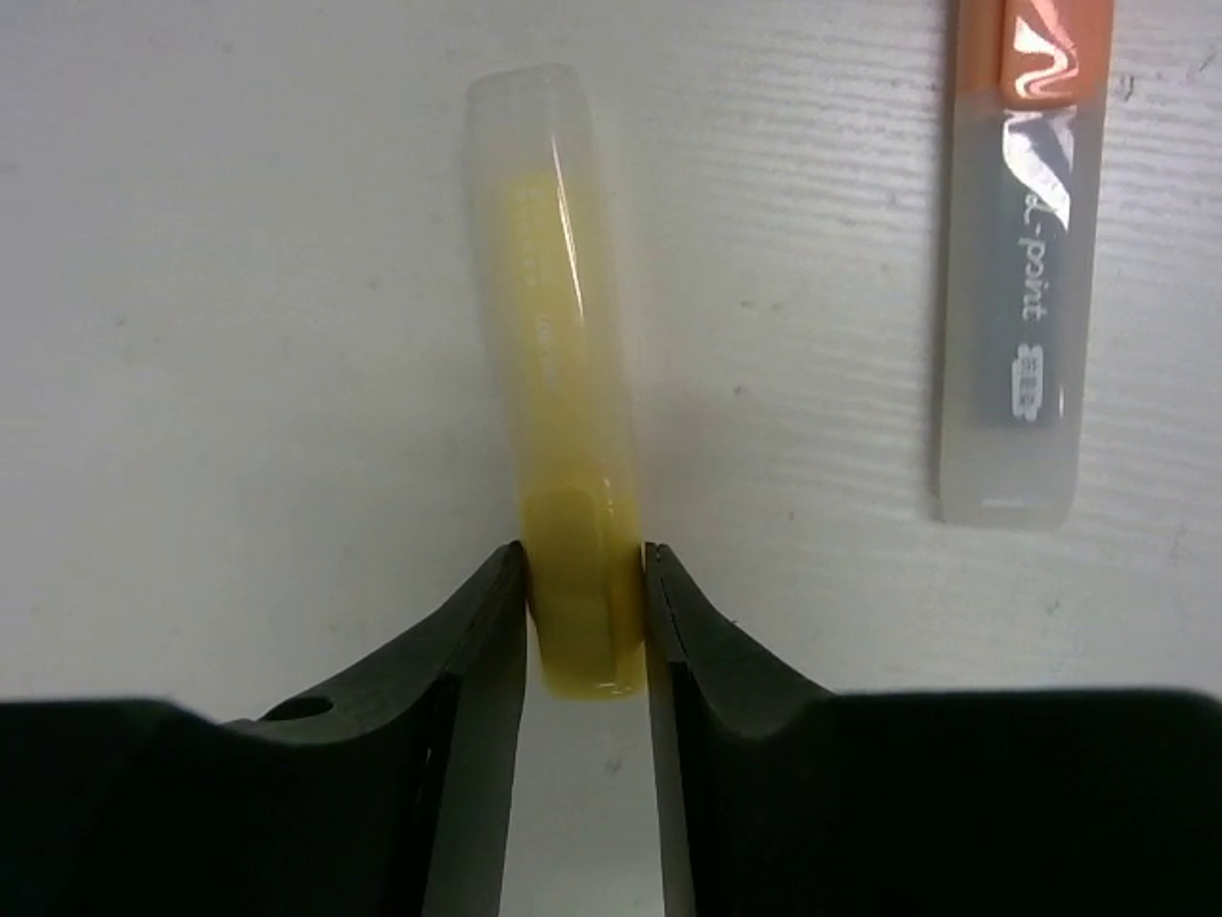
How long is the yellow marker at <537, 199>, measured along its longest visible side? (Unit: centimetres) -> 12.3 cm
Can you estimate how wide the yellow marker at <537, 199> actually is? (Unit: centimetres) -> 2.3 cm
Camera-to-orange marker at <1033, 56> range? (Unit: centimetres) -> 12.1 cm
